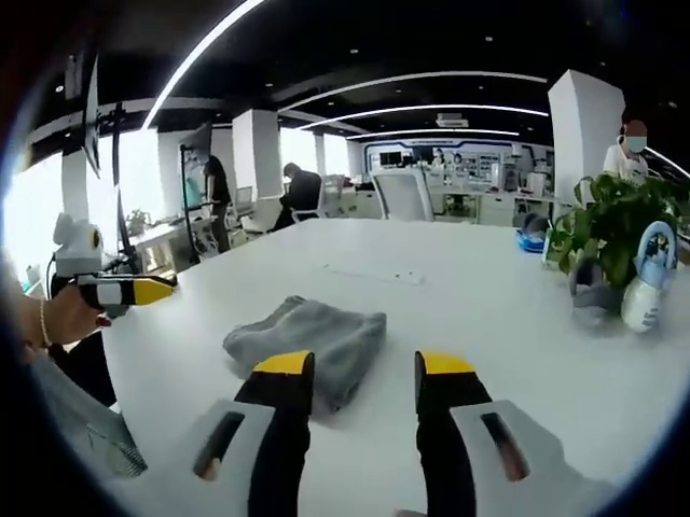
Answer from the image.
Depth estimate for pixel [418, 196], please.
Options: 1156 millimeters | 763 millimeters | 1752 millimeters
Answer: 1156 millimeters
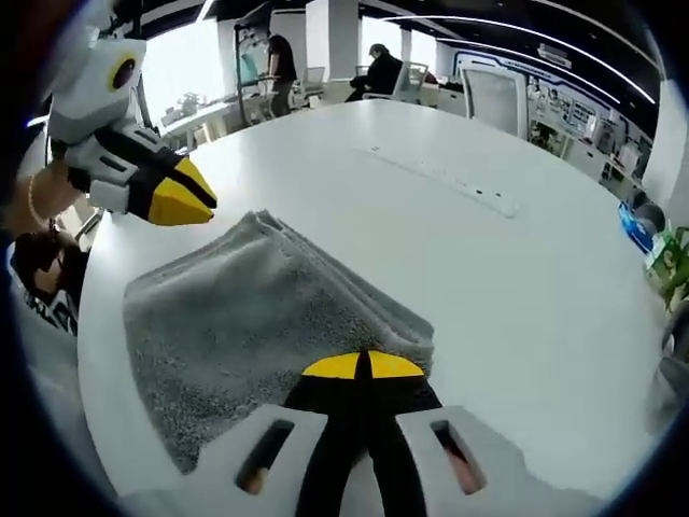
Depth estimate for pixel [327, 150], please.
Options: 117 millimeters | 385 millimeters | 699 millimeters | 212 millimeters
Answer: 385 millimeters
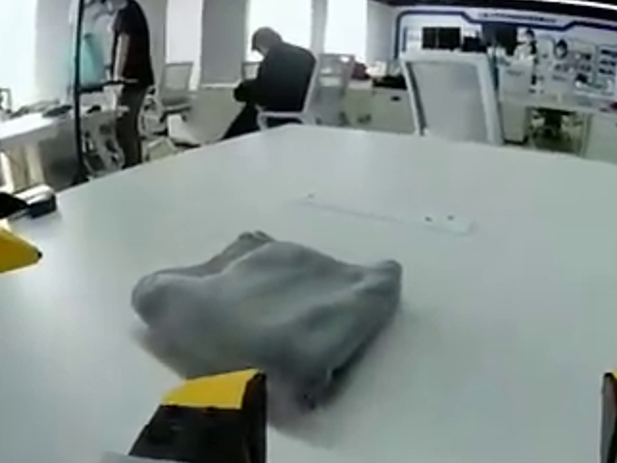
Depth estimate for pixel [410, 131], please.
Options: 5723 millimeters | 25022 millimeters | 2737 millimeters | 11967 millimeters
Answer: 2737 millimeters
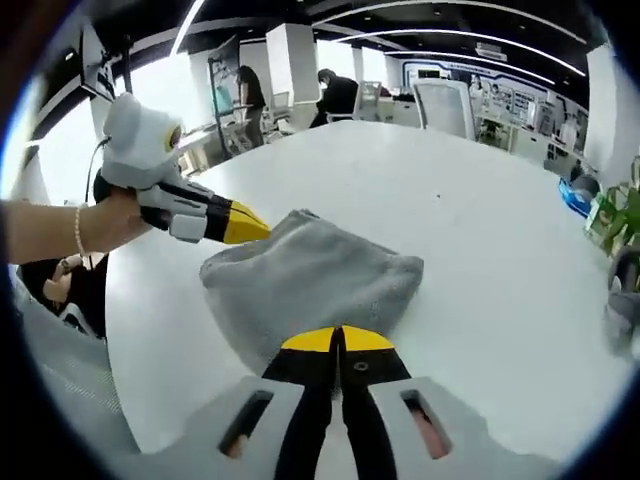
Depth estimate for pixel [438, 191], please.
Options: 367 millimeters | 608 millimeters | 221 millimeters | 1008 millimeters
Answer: 367 millimeters
